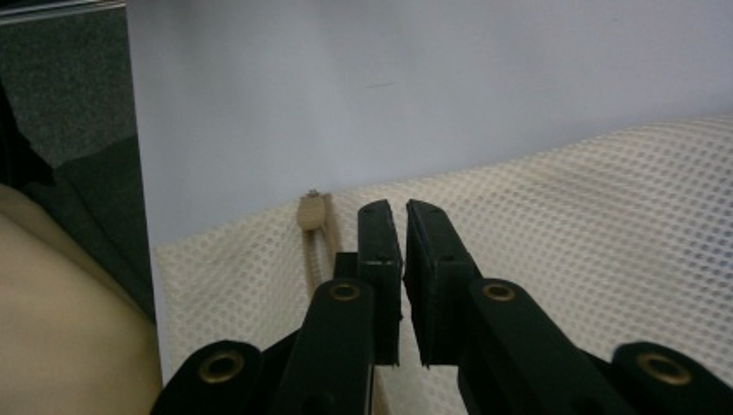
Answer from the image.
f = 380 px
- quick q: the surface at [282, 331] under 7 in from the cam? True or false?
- True.
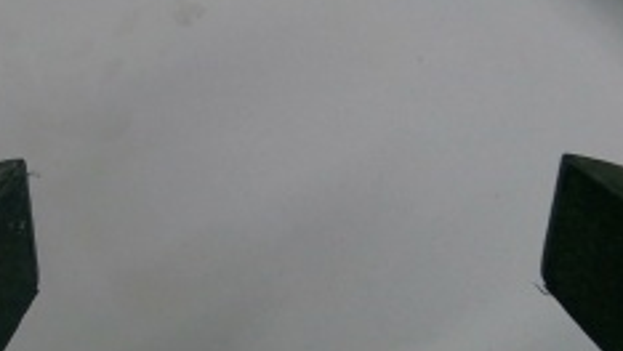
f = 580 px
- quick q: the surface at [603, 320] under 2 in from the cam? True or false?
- False.
